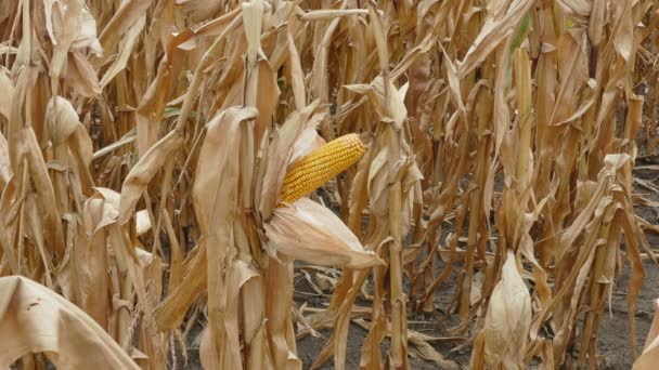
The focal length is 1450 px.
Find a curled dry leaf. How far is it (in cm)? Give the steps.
Pixel: (317, 237)
Edges: (272, 217), (383, 263)
Apparent span = √((383 - 272)² + (263 - 217)²) = 120 px
Actual span ≈ 17.0 cm
Depth = focal length · actual span / apparent span = 1450 · 17.0 / 120 = 205.4 cm
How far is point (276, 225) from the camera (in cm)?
203.6
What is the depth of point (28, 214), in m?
2.334
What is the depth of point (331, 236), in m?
2.057
